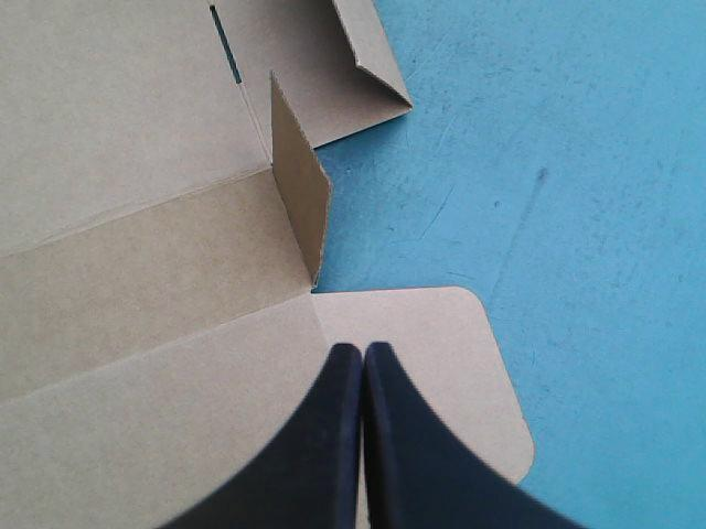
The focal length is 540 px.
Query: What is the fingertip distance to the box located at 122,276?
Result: 27.6 centimetres.
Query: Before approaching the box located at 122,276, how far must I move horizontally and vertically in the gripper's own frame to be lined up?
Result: Left: 15.0 centimetres, down: 7.5 centimetres.
